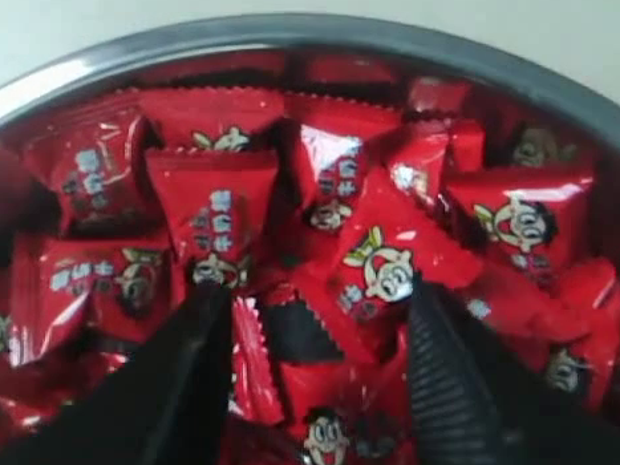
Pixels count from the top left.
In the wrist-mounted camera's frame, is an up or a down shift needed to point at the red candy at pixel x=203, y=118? up
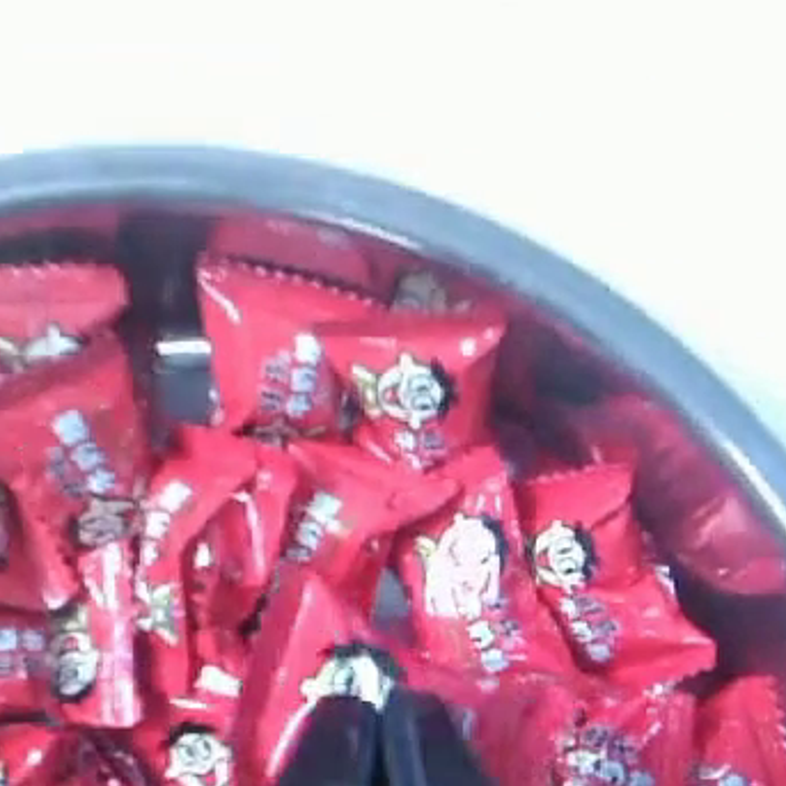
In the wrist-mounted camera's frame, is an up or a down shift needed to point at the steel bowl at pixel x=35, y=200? up
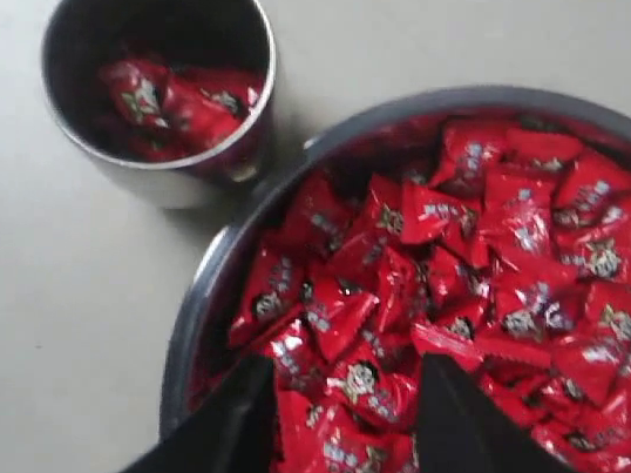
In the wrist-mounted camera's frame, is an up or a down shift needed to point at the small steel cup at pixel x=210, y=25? up
